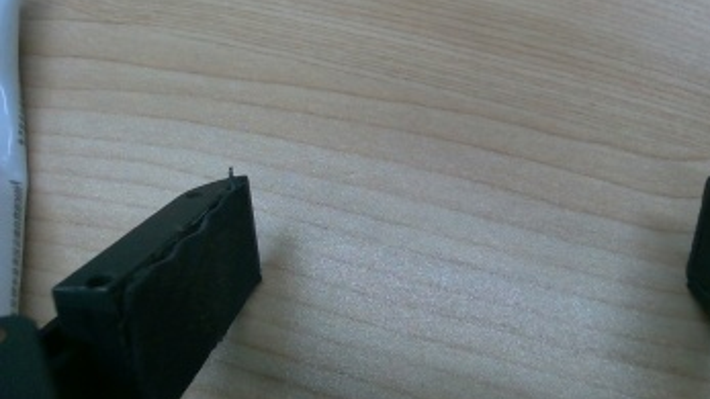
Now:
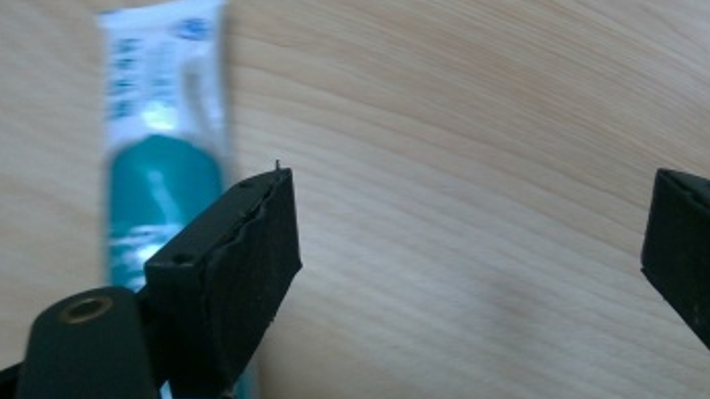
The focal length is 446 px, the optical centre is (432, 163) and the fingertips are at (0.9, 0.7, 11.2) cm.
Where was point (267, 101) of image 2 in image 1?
[86, 97]
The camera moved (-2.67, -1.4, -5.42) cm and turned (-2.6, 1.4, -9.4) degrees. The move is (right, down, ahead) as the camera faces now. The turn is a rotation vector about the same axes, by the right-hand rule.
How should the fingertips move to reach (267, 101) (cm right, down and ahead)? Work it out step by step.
Match in image 1: (86, 97)
Lens distortion: small
Corrected for the turn = (86, 97) rotated by (2.6, -1.4, 9.4) degrees = (82, 16)
Parallax in x = 82 - 267 = -185 px
Pixels from centre = 82 - 432 = -350 px
Depth = (focal length × move right - pixels from centre × move ahead) / parallax = (446 × (-2.67) - (-350) × (-5.42)) / (-185) = (-1190.82 - 1897) / (-185) = -3087.82 / (-185) = 16.7 cm
Right of the camera = (x - centre x) × depth / focal length = (267 - 432) × 16.7 / 446 = -6.2 cm
Down from the camera = (y - centre y) × depth / focal length = (101 - 163) × 16.7 / 446 = -2.3 cm
Offset = (right, down, depth) - fingertips = (-6.2, -2.3, 16.7) - (0.9, 0.7, 11.2) = (-7.1, -3.0, 5.5) cm
Between the fingers? no
